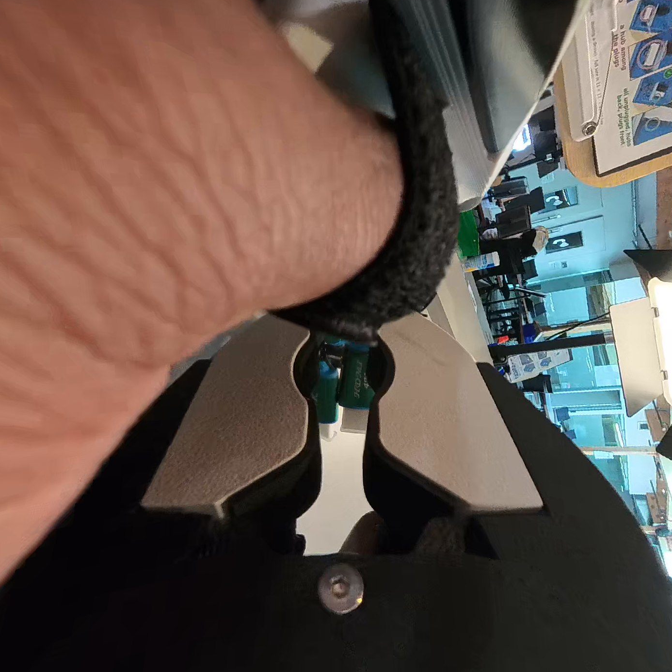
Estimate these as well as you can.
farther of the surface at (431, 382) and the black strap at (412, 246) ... The surface at (431, 382)
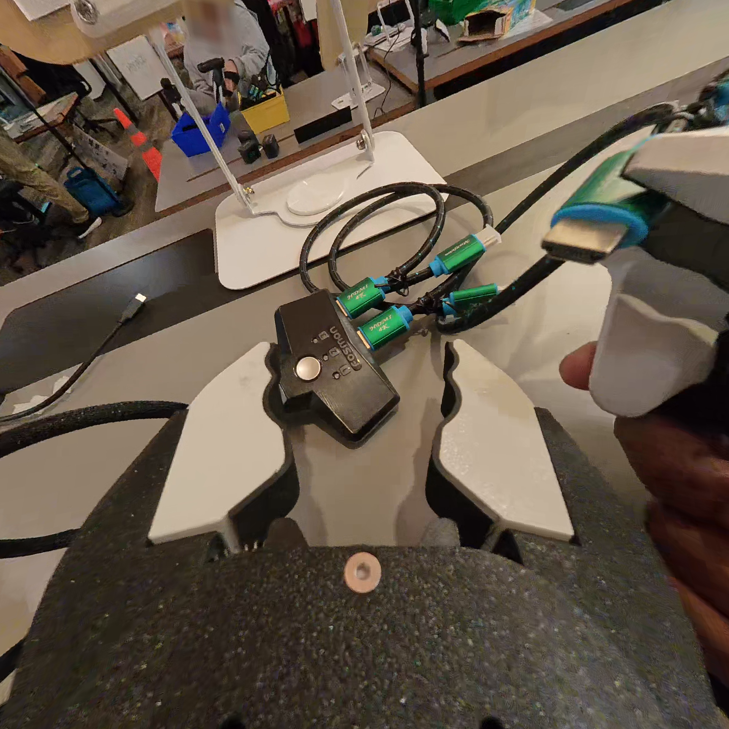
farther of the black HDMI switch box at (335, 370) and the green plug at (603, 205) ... The black HDMI switch box
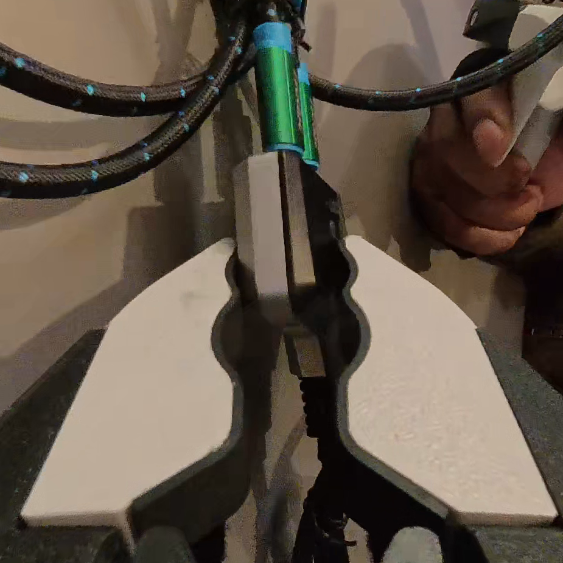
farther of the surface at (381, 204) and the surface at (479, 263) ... The surface at (479, 263)
